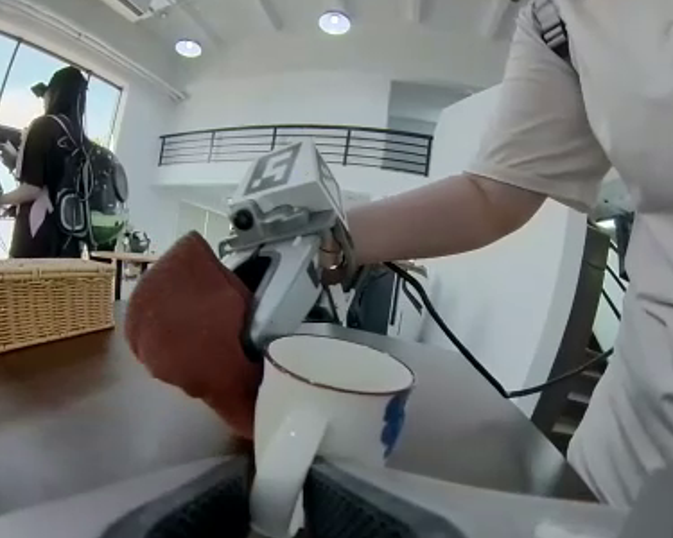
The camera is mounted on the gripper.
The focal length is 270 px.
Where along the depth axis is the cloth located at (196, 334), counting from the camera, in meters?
0.121 m.
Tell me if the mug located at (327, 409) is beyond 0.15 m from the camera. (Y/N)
N.
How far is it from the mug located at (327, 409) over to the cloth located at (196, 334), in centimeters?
7.6 cm.
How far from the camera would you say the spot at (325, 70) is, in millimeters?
5163 mm.
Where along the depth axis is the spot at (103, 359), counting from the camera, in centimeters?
22.6 cm.
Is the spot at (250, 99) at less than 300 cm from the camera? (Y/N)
N.
